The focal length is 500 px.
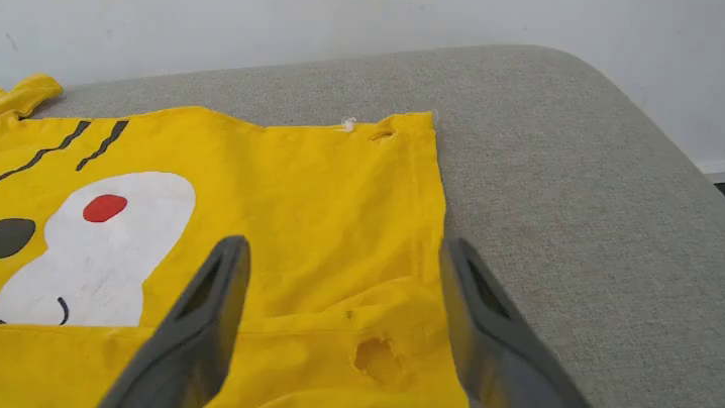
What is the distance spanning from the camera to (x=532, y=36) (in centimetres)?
56.1

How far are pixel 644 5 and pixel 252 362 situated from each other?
57.0 centimetres

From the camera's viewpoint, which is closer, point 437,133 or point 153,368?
point 153,368

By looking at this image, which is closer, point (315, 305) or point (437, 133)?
point (315, 305)

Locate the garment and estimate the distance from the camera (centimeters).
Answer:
(288, 171), 29.5 centimeters

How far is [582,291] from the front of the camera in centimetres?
24.0

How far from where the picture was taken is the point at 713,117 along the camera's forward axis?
66.6cm

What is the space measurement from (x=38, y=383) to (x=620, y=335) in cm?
24.8

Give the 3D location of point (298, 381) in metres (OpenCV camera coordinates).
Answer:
(-0.025, 0.069, 0.196)

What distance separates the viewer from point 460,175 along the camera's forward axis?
0.298 meters

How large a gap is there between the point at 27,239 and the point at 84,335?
83mm

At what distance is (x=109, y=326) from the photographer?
0.217 metres

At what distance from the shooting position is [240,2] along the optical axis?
504mm

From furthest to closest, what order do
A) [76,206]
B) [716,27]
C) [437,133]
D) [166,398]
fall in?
[716,27] > [437,133] > [76,206] > [166,398]

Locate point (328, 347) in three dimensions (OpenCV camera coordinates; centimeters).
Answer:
(-1.4, 5.8, 20.2)

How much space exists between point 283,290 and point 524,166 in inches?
6.63

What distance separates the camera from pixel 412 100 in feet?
1.212

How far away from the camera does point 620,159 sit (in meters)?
0.318
